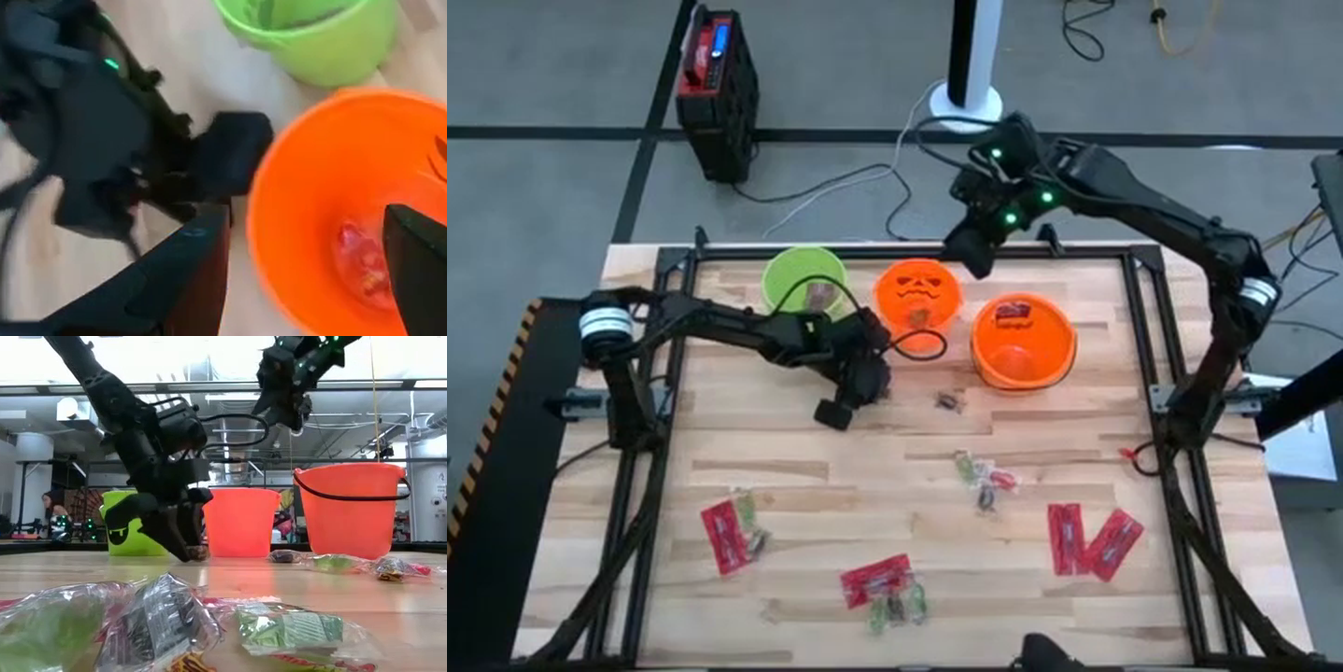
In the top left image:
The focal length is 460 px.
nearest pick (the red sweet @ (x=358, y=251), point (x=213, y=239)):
Point (x=213, y=239)
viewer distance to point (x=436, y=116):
251 millimetres
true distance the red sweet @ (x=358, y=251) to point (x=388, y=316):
53 millimetres
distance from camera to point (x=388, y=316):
304 millimetres
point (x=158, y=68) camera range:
500 millimetres
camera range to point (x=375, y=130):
294 millimetres
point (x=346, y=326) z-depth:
263 millimetres
